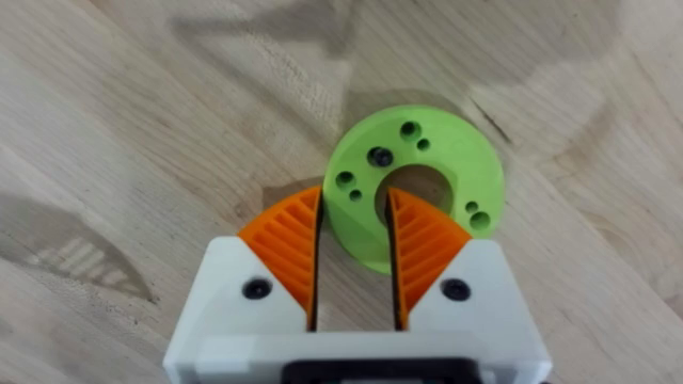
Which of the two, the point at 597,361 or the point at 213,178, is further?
the point at 597,361

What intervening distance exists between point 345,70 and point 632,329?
227mm

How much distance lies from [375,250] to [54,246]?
0.593 feet

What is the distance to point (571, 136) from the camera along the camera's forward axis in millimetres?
195

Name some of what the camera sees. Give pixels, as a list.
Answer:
- green ring-shaped disc (428, 133)

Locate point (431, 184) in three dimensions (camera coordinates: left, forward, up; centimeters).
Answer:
(-4.5, 20.6, 0.1)

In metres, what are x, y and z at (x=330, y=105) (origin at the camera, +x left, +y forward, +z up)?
(0.008, 0.191, 0.040)

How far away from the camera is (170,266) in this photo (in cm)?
22.3

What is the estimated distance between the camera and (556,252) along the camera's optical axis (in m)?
0.216

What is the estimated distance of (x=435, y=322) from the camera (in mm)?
112

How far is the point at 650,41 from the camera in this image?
17.9 cm

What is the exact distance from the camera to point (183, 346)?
0.104 meters

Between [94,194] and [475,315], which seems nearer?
[475,315]

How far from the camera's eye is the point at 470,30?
179mm

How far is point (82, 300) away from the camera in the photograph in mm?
232

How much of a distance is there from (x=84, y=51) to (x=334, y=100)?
0.396 ft

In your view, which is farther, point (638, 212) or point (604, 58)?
point (638, 212)

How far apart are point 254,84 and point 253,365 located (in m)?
0.133
